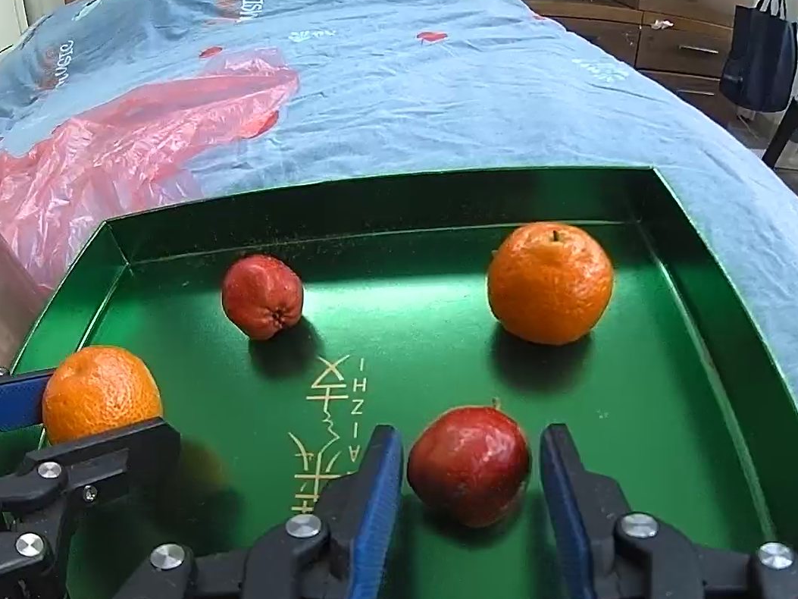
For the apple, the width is 3.2 cm.
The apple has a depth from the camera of 11.3 cm.
